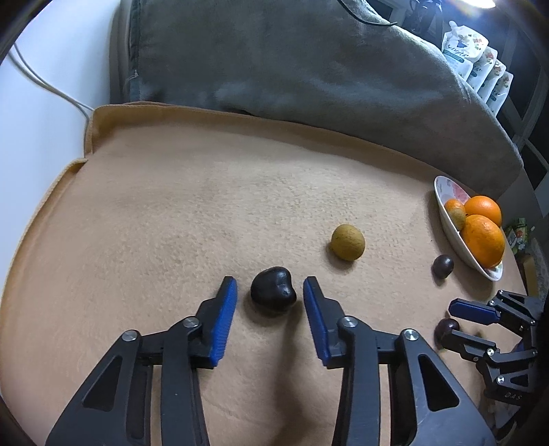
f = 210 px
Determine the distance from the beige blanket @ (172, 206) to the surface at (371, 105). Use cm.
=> 22.8 cm
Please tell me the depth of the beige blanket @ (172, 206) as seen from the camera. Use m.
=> 0.146 m
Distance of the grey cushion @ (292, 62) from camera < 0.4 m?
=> yes
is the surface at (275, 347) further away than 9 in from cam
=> no
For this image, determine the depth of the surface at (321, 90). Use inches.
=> 7.2 in
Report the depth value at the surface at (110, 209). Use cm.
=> 13.1 cm
